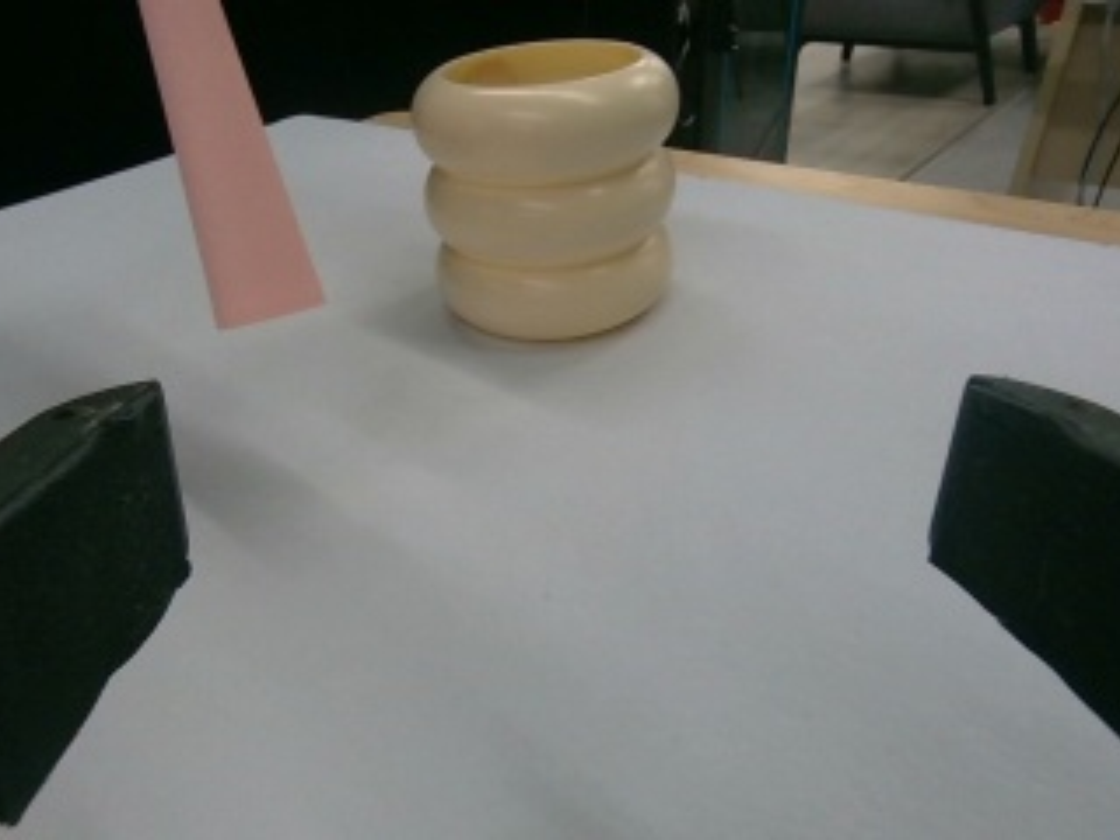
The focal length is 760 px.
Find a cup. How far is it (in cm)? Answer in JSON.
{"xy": [547, 187], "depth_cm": 27.5}
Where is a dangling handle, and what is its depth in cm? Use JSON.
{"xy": [225, 173], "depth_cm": 20.6}
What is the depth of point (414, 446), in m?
0.265
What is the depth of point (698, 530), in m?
0.219
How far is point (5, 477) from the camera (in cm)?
6.7
